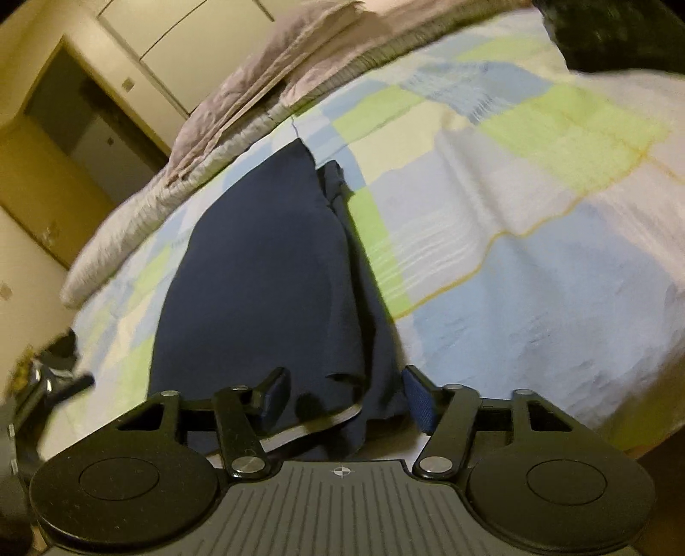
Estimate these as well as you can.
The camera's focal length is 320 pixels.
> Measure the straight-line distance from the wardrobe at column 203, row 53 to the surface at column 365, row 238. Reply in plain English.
That's roughly 218.2 cm.
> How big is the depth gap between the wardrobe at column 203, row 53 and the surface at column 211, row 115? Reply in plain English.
80.8 cm more distance.
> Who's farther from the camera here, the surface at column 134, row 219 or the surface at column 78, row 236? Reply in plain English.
The surface at column 78, row 236, by depth.
